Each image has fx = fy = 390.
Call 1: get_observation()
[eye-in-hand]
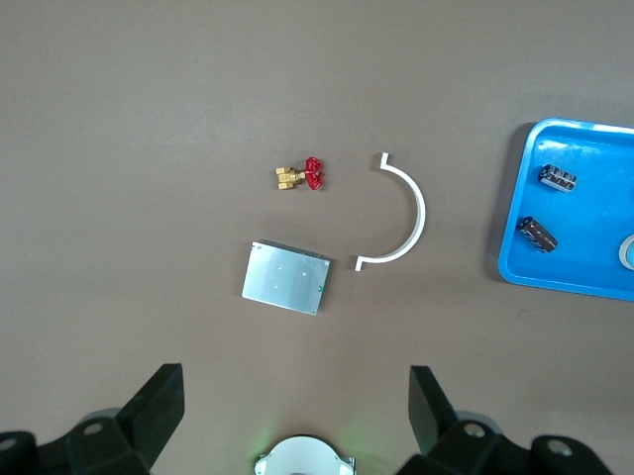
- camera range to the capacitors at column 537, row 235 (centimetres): 61.1
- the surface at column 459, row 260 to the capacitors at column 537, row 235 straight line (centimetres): 12.6
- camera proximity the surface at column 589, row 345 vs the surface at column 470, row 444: surface at column 470, row 444
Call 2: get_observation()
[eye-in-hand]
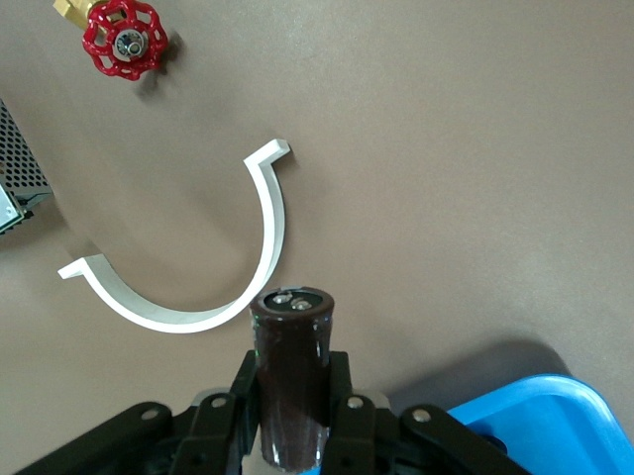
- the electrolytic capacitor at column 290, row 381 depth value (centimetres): 12.9
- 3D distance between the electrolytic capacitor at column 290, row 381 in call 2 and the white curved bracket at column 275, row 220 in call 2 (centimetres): 14.0
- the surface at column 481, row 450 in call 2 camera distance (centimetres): 9.5
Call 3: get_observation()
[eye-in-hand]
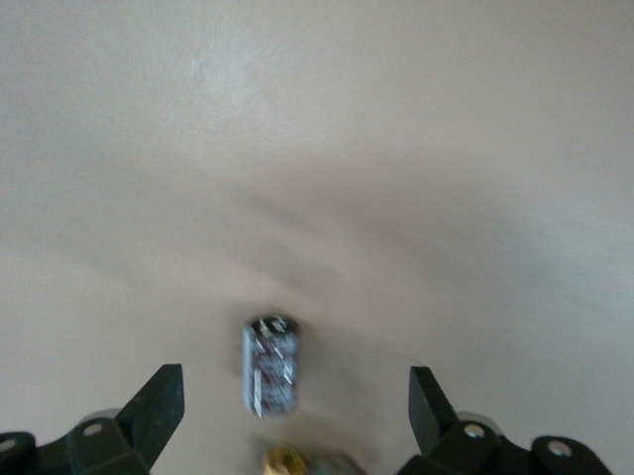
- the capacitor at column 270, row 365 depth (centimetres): 20.4
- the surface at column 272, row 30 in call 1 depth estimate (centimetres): 59.9
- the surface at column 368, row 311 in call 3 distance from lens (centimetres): 21.5
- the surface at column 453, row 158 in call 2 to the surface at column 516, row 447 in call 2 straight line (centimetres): 21.4
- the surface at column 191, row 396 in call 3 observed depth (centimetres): 23.6
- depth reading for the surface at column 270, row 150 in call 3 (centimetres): 19.8
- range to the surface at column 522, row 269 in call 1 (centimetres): 64.7
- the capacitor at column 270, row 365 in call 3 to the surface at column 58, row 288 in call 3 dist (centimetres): 13.5
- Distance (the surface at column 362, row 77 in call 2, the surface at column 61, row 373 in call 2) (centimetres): 35.3
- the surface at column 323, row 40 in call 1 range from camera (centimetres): 59.8
